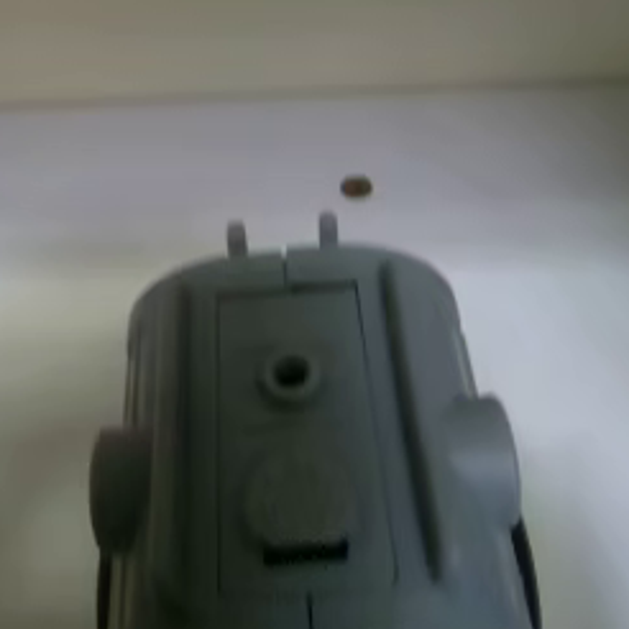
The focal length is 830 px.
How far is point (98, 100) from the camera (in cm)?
22.8
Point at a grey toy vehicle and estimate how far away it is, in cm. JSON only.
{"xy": [318, 579], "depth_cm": 7.3}
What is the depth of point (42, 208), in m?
0.205
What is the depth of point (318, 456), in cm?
8.0
